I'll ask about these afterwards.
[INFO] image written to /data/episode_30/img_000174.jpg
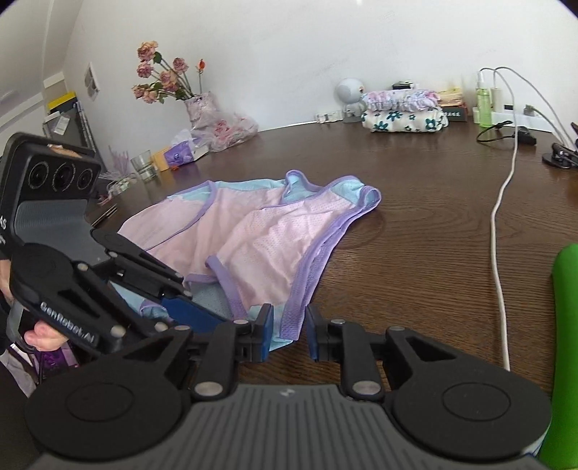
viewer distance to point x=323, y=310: 190 millimeters.
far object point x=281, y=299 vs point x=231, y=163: Point x=231, y=163.
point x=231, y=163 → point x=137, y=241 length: 341 millimeters.
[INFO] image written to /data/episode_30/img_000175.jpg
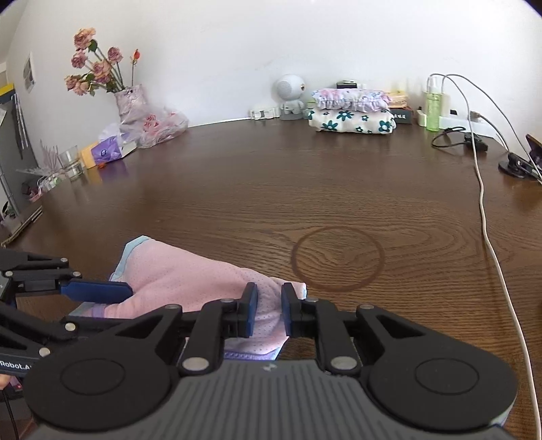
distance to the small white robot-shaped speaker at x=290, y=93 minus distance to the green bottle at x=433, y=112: 184 millimeters.
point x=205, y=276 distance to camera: 157 millimeters.
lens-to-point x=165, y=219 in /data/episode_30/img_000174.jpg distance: 451 millimeters.
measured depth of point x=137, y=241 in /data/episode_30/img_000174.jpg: 408 millimeters.
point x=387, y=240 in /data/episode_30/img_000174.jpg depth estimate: 234 millimeters.
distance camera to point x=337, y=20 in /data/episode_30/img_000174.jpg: 583 millimeters.
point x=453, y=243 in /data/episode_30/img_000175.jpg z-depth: 185 millimeters.
